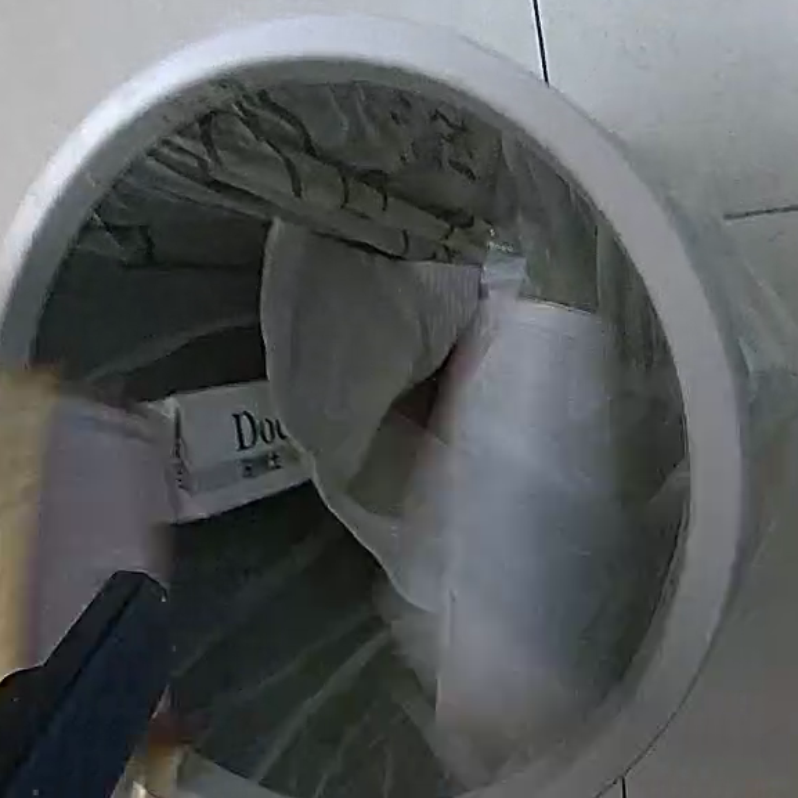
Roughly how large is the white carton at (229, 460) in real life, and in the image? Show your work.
Real size ≈ 4.5 cm
Opposite edges: (205, 390), (244, 504)
Size in the image = sqrt((244 - 205)^2 + (504 - 390)^2) = 120 px
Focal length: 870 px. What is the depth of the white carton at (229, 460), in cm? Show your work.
Distance = focal length * real size / size in the image = 870 * 4.5 / 120 = 32.6 cm
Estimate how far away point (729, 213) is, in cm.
44.9
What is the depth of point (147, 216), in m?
0.28
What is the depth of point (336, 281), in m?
0.35
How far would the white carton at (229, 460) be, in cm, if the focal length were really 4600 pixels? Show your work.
Distance = focal length * real size / size in the image = 4600 * 4.5 / 120 = 172.5 cm
